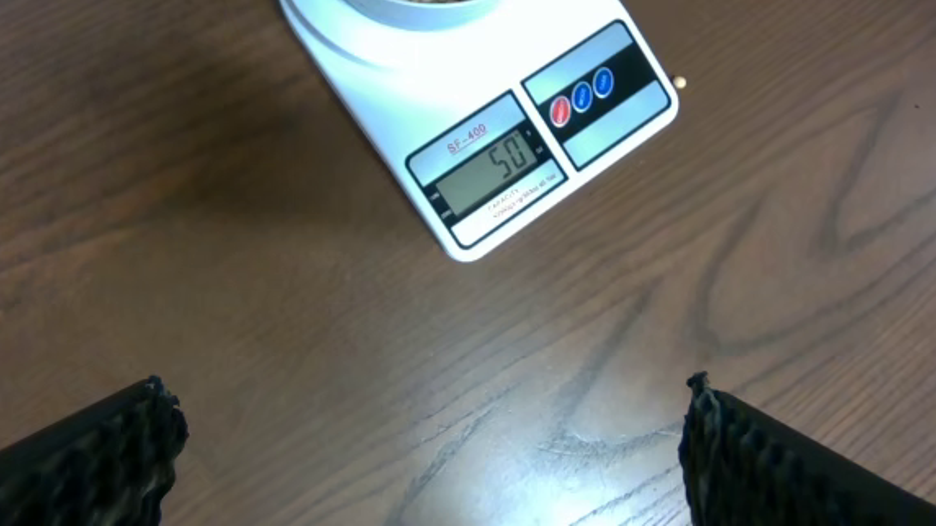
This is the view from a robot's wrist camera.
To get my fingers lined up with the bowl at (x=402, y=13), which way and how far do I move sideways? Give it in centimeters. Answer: Left: 1.4 centimeters
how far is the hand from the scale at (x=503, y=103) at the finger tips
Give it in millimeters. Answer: 204 millimeters
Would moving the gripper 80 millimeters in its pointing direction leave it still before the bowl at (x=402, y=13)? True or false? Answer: True
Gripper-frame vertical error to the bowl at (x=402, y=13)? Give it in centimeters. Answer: Up: 5.7 centimeters
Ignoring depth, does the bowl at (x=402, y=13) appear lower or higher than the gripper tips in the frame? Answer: Higher
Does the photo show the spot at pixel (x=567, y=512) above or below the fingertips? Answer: Below
